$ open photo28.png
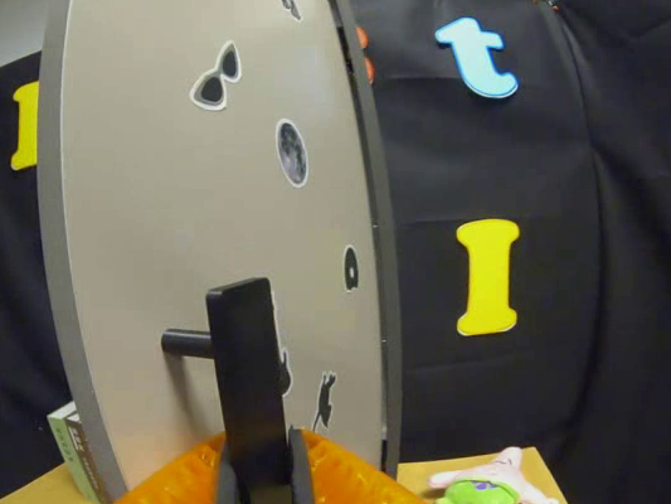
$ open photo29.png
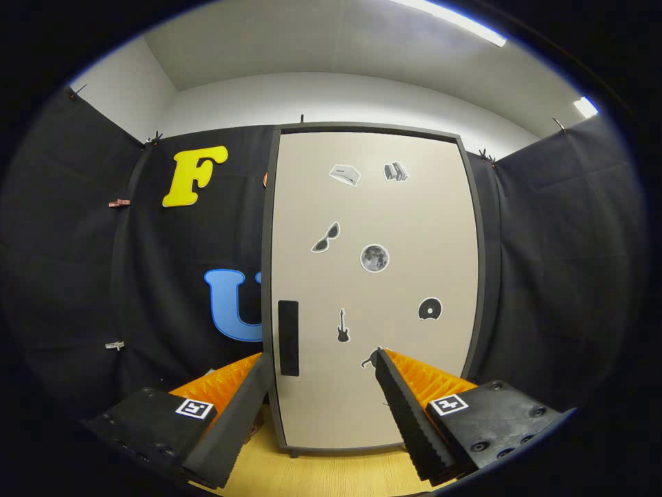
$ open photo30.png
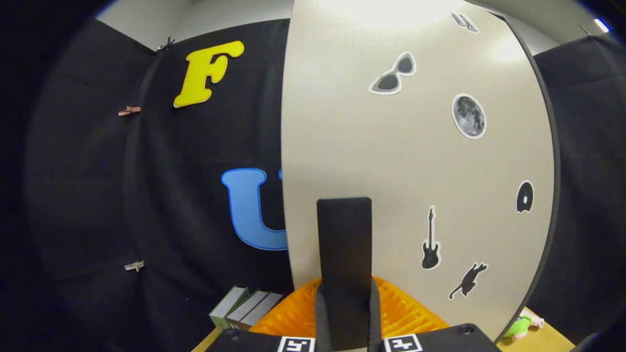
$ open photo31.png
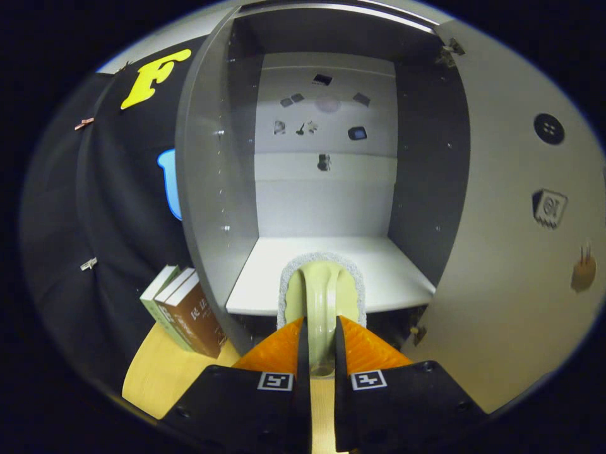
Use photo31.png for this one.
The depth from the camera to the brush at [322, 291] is 0.143 m.
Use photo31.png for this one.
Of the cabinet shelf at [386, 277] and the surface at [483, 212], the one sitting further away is the cabinet shelf at [386, 277].
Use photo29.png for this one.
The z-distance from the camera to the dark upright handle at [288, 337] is 0.335 m.
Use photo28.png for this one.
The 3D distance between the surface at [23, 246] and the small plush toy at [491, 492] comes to 1.281 m.
